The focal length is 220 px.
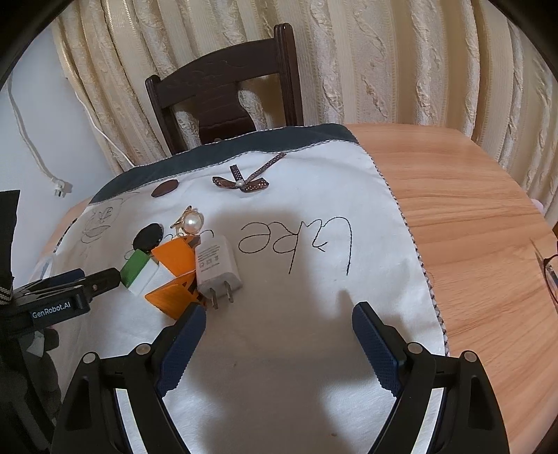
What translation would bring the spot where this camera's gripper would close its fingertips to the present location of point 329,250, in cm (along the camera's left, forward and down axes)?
(-3.6, 3.0, -3.3)

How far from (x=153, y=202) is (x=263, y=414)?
291 millimetres

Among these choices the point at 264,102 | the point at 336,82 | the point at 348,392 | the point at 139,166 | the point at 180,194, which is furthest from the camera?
the point at 264,102

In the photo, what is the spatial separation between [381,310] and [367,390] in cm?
5.1

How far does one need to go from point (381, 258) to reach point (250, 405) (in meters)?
0.13

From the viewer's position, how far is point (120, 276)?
165 millimetres

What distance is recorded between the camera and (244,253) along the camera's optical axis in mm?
174

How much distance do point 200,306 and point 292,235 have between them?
0.319ft

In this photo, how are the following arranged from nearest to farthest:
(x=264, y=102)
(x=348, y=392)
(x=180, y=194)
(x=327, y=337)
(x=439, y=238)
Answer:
(x=348, y=392) → (x=327, y=337) → (x=439, y=238) → (x=180, y=194) → (x=264, y=102)

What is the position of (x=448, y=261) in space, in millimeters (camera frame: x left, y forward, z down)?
(-134, 132, 12)

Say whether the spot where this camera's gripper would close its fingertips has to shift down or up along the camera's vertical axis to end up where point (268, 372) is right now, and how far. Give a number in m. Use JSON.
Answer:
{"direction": "down", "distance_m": 0.037}

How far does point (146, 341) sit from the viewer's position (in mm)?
136

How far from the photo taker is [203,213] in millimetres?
225

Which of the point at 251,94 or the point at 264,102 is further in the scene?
the point at 264,102

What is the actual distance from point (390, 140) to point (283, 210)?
0.736ft

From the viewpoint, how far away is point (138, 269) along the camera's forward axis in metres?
0.17

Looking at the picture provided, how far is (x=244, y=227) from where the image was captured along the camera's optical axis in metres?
0.19

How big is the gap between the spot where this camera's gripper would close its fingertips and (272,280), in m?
0.03

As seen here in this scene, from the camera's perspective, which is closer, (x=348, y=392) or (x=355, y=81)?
(x=348, y=392)

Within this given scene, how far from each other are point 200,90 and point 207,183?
1.050 ft

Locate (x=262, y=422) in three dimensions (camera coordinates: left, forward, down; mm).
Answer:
(10, 90, 98)

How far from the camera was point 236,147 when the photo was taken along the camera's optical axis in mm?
318

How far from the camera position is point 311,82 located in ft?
1.18

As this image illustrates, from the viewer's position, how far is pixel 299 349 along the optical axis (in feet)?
0.38

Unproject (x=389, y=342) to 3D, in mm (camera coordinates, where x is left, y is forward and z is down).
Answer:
(-45, 74, 39)

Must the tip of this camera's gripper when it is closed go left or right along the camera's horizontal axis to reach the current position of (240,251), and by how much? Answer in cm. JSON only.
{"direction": "left", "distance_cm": 3.4}
